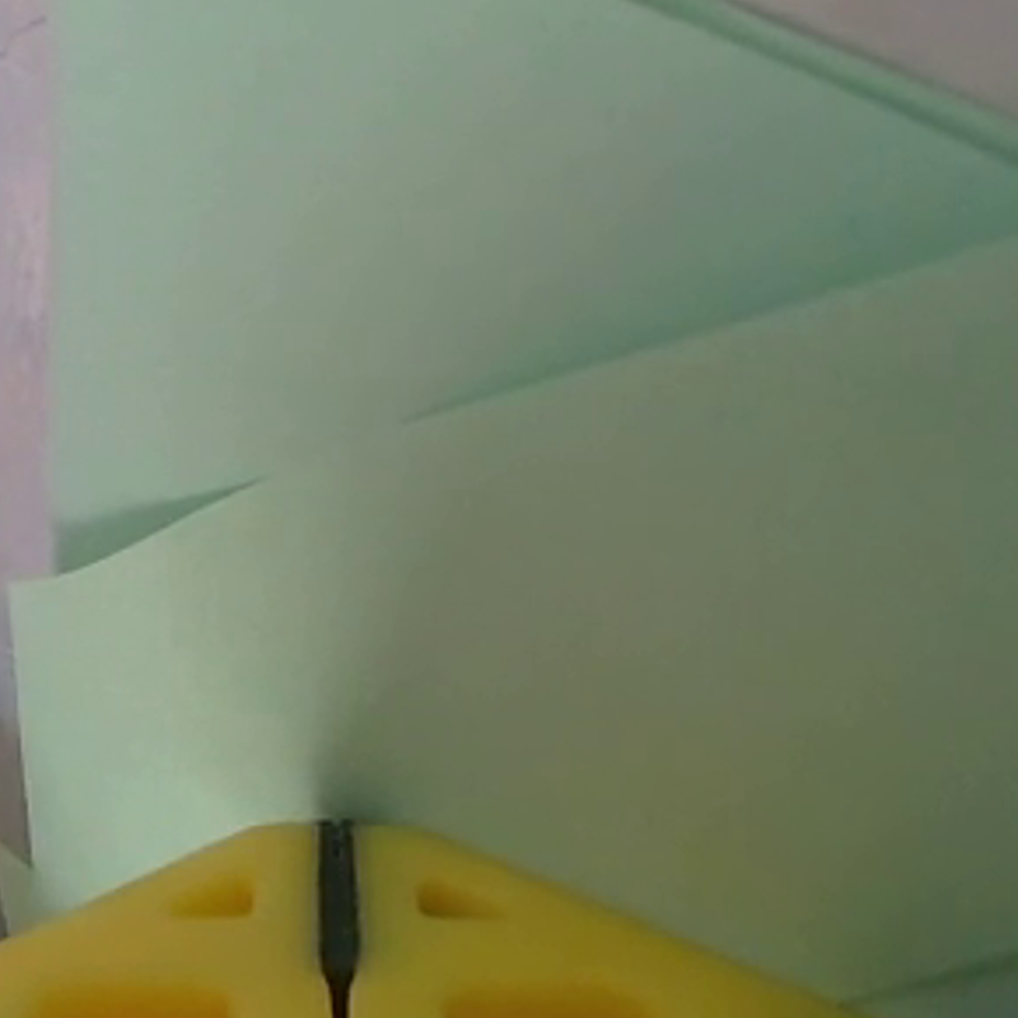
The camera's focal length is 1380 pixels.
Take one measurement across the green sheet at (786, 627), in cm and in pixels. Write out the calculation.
Physical span ≈ 3.1 cm
Edges: (699, 342), (897, 984)
Span in pixels = √((897 − 699)² + (984 − 342)²) = 672 px
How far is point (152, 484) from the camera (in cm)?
9.5
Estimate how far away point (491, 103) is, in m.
0.06
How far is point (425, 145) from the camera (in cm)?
6.6
